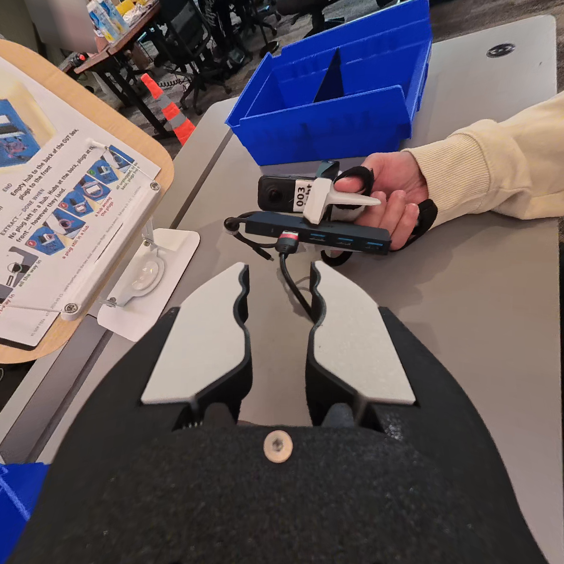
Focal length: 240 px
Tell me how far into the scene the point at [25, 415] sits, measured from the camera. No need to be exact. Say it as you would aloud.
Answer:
Seventeen inches
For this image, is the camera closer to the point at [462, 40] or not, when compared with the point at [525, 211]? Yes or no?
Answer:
No
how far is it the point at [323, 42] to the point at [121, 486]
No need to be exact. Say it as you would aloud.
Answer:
Twenty-four inches
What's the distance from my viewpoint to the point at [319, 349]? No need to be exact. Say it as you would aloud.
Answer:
Three inches
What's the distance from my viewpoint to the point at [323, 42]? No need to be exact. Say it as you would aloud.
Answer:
Seventeen inches
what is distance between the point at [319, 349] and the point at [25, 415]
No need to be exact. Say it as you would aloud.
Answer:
Twenty-five inches
